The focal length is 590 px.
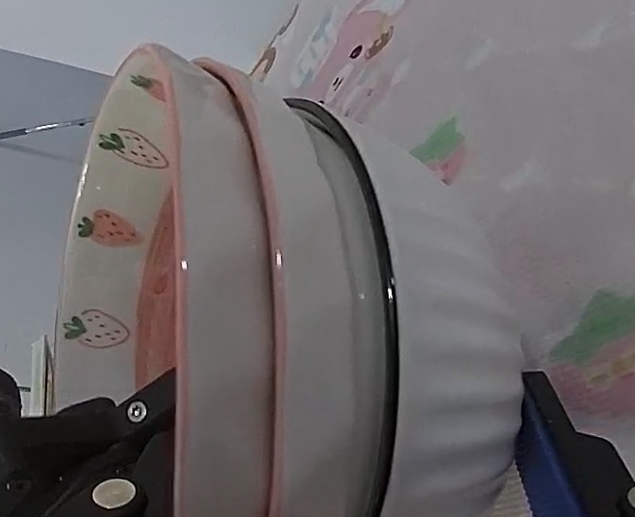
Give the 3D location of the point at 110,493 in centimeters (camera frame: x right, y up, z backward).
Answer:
(-3.1, -3.4, -7.8)

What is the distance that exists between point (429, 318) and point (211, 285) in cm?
3.3

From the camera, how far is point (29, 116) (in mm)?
2810

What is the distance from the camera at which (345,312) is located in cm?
7.8

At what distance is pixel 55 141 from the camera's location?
9.355ft

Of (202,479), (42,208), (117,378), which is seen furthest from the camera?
(42,208)

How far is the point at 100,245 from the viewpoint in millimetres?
150

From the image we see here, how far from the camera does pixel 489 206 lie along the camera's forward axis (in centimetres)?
14.5

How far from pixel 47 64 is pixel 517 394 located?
3.44m

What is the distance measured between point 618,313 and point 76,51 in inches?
69.58

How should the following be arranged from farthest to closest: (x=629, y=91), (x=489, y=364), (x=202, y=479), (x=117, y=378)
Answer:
(x=117, y=378)
(x=629, y=91)
(x=489, y=364)
(x=202, y=479)

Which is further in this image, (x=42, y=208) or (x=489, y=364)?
(x=42, y=208)

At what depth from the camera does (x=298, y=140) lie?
8.7cm

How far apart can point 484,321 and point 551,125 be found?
0.06 meters

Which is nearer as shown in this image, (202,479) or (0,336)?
(202,479)

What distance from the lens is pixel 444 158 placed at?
0.534 feet

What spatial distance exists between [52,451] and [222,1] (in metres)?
1.60

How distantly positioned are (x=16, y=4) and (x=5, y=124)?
156.1 centimetres

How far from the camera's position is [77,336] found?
0.15 metres

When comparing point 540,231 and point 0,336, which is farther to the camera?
point 0,336

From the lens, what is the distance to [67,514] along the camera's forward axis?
7.3 cm

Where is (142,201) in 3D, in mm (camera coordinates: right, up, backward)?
(-44, 14, -144)

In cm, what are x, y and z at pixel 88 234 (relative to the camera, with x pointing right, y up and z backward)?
(-6.0, 0.6, -14.8)
